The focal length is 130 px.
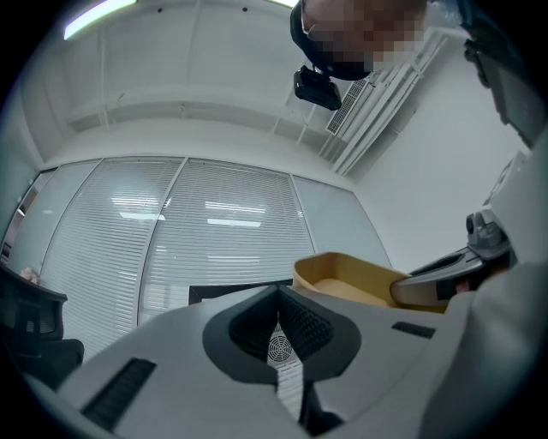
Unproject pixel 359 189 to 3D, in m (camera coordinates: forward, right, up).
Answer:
(1.897, 1.377, 0.508)

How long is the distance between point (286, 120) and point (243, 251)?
2.117 metres

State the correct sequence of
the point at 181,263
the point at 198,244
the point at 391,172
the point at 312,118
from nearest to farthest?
the point at 181,263 < the point at 198,244 < the point at 391,172 < the point at 312,118

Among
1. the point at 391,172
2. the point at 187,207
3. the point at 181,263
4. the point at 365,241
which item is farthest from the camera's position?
the point at 391,172

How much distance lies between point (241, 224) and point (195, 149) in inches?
42.00

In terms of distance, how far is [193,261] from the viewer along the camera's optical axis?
0.640 metres

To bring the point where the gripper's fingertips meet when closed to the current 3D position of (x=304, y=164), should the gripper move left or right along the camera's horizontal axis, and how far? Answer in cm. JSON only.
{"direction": "right", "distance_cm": 39.9}

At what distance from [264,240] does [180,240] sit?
0.534 m

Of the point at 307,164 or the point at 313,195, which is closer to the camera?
the point at 313,195

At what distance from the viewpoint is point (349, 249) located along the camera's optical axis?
43.01 inches

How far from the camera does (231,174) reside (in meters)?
1.144

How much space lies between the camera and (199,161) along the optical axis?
43.47 inches

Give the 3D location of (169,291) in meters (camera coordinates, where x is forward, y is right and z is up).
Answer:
(0.509, -0.545, -0.364)

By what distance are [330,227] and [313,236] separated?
0.256 m

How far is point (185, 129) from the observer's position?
4.492ft

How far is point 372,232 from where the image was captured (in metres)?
1.404

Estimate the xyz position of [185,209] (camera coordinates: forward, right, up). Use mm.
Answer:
(793, -628, 76)

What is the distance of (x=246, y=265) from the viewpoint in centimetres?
73.5

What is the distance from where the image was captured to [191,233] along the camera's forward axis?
72.2 centimetres

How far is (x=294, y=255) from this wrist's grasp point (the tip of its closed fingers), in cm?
80.0

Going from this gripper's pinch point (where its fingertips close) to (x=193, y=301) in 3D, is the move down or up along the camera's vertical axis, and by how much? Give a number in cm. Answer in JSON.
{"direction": "down", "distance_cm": 8.1}

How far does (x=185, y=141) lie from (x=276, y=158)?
1149 millimetres

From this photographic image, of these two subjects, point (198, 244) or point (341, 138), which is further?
point (341, 138)

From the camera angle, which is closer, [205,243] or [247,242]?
[205,243]

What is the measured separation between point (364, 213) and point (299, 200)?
106.8 centimetres

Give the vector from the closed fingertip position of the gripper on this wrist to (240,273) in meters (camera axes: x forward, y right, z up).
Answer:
(0.587, -0.211, -0.247)

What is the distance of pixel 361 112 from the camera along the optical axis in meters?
1.276
